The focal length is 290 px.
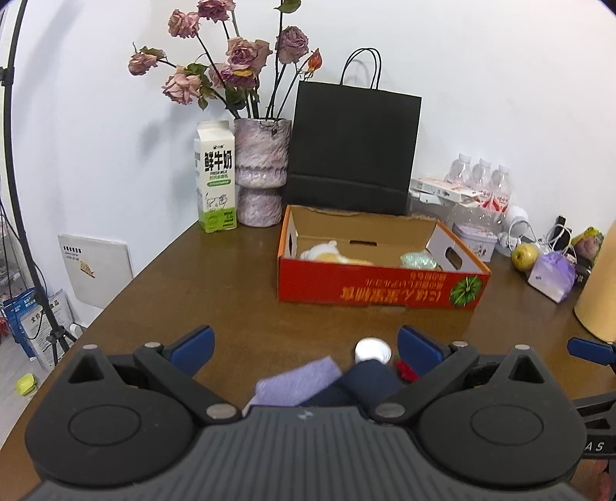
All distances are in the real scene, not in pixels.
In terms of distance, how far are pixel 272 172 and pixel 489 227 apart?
0.552 metres

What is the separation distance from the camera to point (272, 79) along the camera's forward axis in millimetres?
577

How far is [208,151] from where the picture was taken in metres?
0.510

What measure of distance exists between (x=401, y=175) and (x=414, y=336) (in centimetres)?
48.8

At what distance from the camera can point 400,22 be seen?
47.7 centimetres

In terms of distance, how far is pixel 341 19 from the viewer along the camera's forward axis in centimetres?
49.3

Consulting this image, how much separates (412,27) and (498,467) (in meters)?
0.759

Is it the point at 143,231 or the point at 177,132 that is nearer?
the point at 177,132

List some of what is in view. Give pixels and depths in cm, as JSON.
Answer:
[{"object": "lilac cloth", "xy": [297, 382], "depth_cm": 21.7}, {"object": "milk carton", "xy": [216, 179], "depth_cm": 54.4}, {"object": "black paper bag", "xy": [352, 150], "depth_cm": 54.0}, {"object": "small white cup", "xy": [372, 349], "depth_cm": 30.5}, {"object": "open red cardboard box", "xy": [381, 287], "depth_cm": 38.3}, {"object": "dark navy cloth", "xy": [366, 382], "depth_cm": 22.8}]

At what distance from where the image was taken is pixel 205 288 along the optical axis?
0.410 metres

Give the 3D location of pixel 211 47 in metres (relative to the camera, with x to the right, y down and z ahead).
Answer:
(-0.236, -0.519, 0.544)

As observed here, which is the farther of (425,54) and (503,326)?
(425,54)

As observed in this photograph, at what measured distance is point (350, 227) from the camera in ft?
1.899

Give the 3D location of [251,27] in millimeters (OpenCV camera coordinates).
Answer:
(-131, -548, 518)

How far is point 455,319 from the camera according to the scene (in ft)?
1.264

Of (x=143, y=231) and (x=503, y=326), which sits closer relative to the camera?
(x=503, y=326)

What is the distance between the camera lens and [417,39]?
1.613 ft

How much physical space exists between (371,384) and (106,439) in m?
0.225
